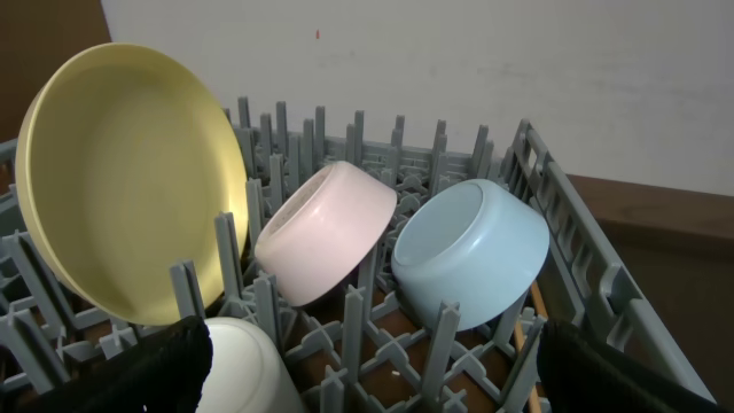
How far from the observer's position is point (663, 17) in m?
0.470

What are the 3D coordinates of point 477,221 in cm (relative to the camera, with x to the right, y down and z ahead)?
(6.8, 0.9, 23.4)

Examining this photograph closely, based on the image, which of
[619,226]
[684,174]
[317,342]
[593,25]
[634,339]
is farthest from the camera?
[684,174]

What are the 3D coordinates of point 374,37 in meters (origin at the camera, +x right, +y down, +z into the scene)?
(0.007, -0.246, 0.538)

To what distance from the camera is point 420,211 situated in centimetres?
30.3

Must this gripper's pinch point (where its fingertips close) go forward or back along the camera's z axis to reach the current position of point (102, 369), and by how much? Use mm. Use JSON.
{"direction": "back", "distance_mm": 29}

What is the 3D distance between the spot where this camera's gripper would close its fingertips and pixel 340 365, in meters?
0.174

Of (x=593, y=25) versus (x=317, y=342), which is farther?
(x=593, y=25)

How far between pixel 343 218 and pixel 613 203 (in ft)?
1.475

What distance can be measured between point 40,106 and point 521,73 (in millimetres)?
532

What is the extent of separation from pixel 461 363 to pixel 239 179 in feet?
0.768

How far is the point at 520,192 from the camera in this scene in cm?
43.6

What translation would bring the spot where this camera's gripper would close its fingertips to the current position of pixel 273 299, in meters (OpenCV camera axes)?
(-0.056, 0.021, 0.125)

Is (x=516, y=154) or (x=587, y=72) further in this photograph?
(x=587, y=72)

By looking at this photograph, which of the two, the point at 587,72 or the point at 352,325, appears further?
the point at 587,72

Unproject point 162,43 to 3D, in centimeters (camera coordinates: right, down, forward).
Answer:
(-33.4, -26.4, 59.3)

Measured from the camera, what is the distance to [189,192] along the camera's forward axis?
295mm

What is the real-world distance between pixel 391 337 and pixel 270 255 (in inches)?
4.17

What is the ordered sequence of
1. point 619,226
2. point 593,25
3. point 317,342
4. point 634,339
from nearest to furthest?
point 634,339
point 317,342
point 619,226
point 593,25

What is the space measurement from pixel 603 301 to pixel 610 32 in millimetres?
419

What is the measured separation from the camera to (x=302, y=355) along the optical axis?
0.866ft

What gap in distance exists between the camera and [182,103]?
287 millimetres

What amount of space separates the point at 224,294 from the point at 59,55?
1.608 ft

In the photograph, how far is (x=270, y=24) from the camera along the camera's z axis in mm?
554

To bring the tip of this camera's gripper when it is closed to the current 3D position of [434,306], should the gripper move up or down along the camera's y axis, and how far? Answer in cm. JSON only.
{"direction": "down", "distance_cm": 3.2}

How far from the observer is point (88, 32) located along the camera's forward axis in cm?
56.5

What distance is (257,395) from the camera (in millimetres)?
144
